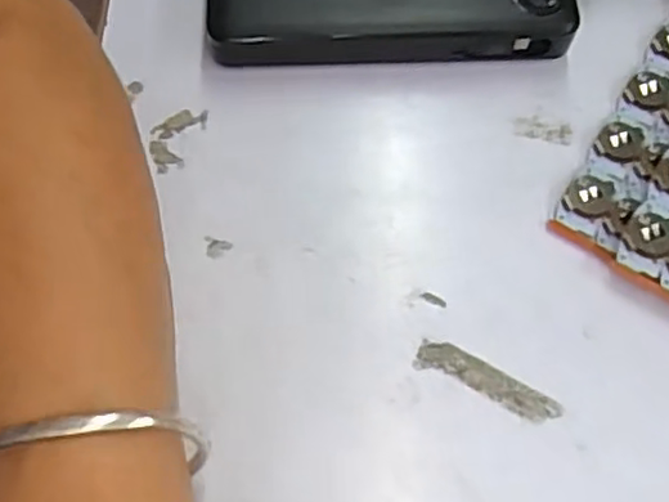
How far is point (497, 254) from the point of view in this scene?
316mm

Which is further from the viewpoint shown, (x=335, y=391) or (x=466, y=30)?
(x=466, y=30)

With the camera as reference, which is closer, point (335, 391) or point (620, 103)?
point (335, 391)

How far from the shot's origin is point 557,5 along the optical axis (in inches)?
13.06

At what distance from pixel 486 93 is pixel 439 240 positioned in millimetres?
73

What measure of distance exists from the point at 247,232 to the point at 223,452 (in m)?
0.084

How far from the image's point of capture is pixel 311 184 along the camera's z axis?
0.324 m

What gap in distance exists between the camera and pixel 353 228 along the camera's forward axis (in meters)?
0.318

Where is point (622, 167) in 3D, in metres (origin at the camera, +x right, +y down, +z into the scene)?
(0.120, -0.035, 0.329)

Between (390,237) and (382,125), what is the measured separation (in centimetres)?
5.1

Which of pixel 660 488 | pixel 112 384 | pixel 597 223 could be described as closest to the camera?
pixel 112 384

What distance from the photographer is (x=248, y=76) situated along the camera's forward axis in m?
0.342

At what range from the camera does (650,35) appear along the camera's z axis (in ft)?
1.164

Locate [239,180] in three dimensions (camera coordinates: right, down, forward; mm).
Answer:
(-39, -29, 326)

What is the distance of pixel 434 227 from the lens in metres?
0.319

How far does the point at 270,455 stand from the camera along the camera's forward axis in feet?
0.940

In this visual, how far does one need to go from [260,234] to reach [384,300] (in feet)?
0.182

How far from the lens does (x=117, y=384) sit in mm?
237

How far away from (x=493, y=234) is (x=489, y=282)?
20mm

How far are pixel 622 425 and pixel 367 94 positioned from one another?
0.167 metres

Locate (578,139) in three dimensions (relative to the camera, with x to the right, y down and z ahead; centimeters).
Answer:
(10.4, -4.8, 33.5)

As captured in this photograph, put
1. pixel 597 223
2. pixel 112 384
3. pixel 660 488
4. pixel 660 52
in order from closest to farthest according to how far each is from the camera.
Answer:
1. pixel 112 384
2. pixel 660 488
3. pixel 597 223
4. pixel 660 52
